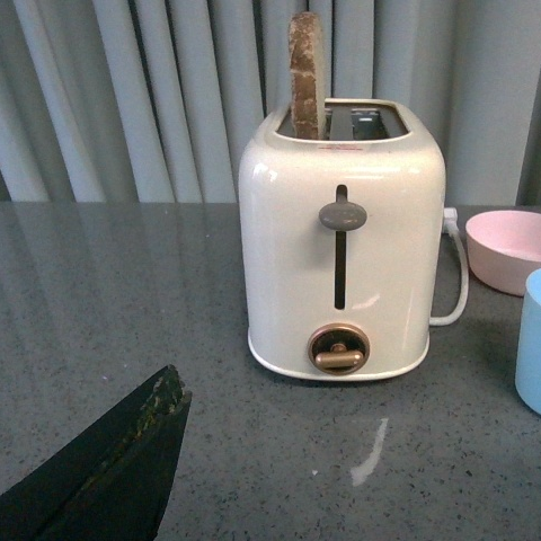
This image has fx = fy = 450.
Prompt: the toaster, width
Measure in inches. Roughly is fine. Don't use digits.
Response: five inches

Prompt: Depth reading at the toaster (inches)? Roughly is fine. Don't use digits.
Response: nine inches

